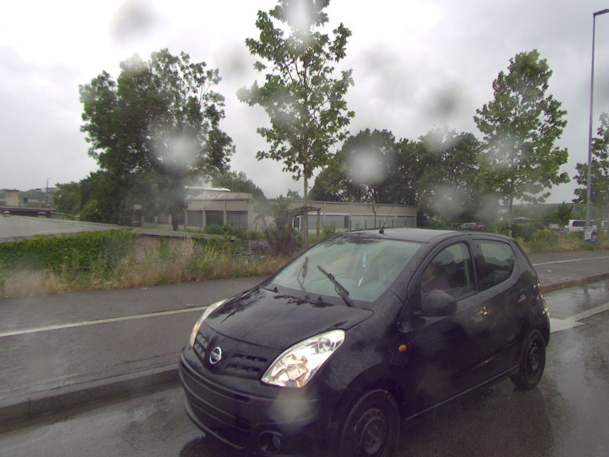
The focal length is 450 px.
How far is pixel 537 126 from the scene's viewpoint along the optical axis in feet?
67.0

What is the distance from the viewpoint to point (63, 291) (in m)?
7.19

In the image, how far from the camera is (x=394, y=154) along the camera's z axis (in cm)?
7080

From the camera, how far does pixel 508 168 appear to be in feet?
64.1

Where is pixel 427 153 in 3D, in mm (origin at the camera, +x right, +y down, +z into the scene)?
(17646, -10360, 64601)

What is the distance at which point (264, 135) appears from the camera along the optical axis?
45.0 ft

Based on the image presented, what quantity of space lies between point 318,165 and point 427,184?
5342 centimetres

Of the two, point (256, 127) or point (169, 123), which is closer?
point (256, 127)

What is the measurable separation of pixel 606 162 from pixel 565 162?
10.9 metres

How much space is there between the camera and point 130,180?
31.2 meters

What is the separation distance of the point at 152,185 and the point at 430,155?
43082mm

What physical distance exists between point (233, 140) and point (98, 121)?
11498 millimetres

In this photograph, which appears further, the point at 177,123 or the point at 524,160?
the point at 177,123

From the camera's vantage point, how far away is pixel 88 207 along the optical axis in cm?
5565

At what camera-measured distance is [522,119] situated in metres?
21.3

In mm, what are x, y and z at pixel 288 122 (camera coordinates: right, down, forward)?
(-405, -2610, 11370)

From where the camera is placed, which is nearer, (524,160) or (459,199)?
(524,160)

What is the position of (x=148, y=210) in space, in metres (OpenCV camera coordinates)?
(-11.42, -1.22, 32.31)

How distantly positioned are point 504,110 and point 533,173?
2.97 m

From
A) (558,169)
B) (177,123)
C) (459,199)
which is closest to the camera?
(558,169)

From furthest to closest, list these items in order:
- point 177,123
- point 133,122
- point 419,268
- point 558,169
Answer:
point 177,123, point 133,122, point 558,169, point 419,268

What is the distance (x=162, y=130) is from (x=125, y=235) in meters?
20.2

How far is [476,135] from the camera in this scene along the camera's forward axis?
2572 inches
